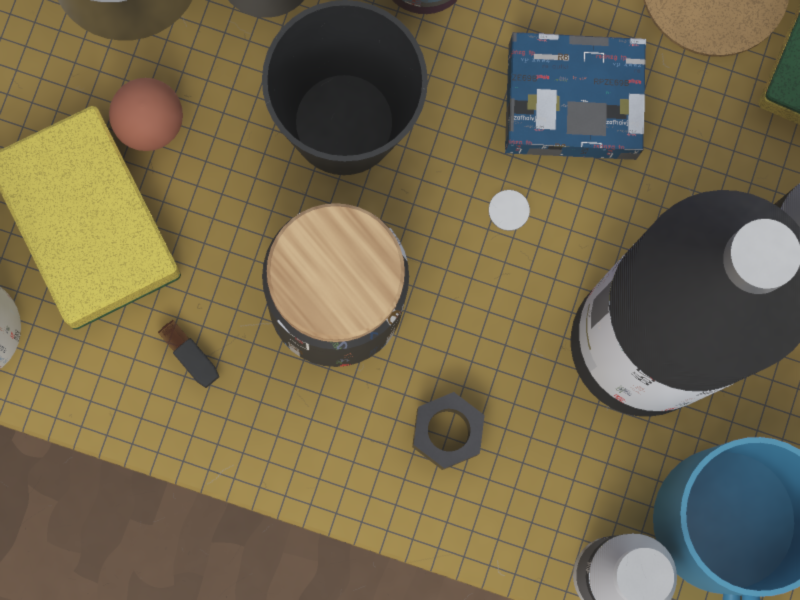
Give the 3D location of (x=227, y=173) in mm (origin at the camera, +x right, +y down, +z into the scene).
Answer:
(-103, -75, 1093)

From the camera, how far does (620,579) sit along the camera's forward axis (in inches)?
37.49

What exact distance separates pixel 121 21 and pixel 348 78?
0.139 metres

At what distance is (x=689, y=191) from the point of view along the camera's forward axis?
1.101m

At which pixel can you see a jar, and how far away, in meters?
(335, 284), 0.972 meters

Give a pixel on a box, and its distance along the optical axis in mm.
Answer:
(575,96), 1079 mm

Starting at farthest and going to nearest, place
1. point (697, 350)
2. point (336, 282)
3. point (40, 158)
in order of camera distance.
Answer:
point (40, 158)
point (336, 282)
point (697, 350)

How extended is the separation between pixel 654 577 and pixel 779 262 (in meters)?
0.238

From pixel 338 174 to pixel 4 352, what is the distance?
221 mm

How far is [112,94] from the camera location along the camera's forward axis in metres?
1.098

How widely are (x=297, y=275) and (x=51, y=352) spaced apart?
0.612 feet

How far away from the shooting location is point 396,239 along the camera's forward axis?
0.996 m

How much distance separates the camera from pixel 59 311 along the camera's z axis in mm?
1078

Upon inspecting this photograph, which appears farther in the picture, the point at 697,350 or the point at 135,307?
the point at 135,307

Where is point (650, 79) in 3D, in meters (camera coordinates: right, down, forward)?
(0.152, -0.134, 1.111)

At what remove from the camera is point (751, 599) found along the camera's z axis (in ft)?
3.255

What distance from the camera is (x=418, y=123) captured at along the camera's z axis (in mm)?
1102

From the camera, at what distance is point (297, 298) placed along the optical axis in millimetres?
970

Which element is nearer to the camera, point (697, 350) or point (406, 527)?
point (697, 350)
